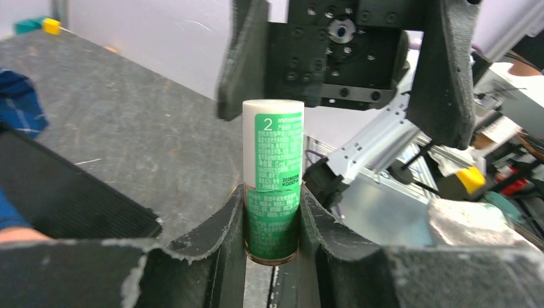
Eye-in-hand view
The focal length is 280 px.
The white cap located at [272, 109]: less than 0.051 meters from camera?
no

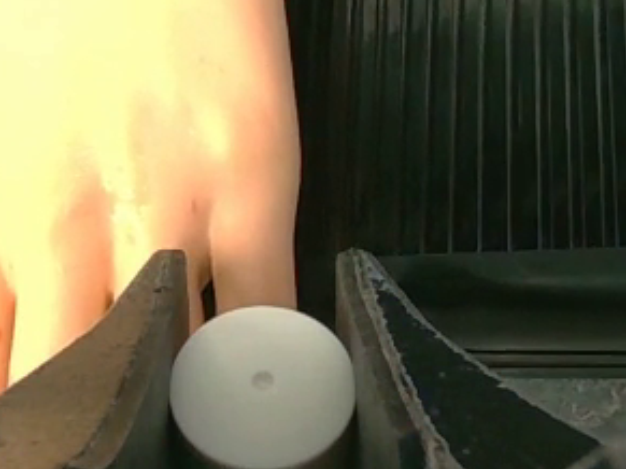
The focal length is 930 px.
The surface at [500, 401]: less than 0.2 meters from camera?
yes

